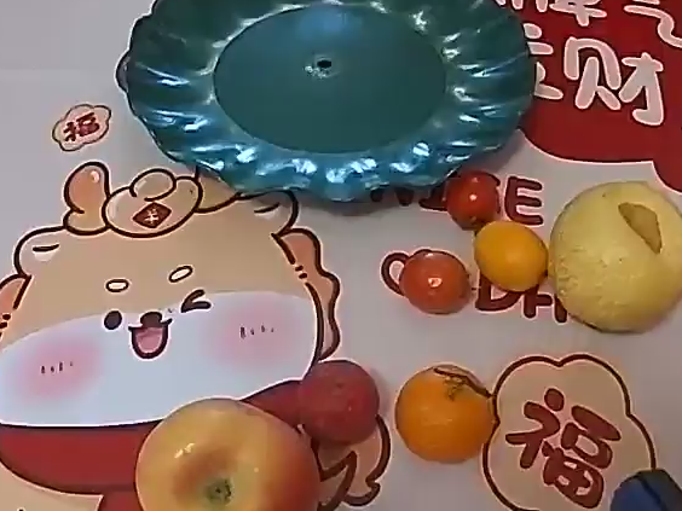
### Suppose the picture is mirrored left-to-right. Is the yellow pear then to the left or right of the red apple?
Left

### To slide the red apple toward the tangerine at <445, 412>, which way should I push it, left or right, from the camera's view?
Right

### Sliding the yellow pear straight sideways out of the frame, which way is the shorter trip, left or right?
Right

